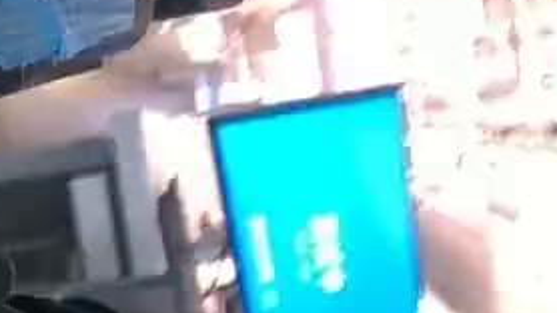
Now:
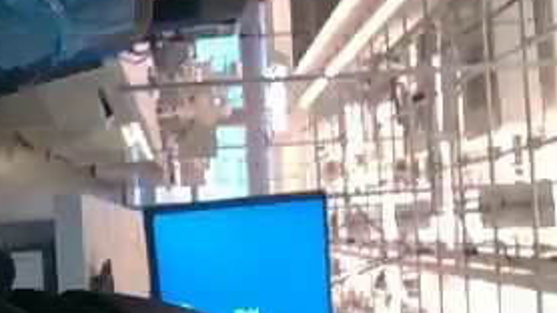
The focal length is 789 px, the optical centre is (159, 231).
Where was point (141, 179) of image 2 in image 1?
[208, 79]
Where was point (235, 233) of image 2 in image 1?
[304, 139]
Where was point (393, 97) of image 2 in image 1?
out of view
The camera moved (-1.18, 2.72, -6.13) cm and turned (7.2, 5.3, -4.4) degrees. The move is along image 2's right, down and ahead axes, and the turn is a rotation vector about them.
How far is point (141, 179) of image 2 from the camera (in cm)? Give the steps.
In image 1: (208, 79)
Lens distortion: small
With the camera's turn undone = (208, 79) rotated by (-7.2, -5.3, 4.4) degrees = (142, 181)
Parallax in y = 181 - 179 = 2 px, too small to triangulate
Depth by eye ~ 593.3 cm
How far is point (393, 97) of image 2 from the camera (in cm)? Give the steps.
In image 1: out of view, so can't triangulate
Depth by eye ~ 605.4 cm
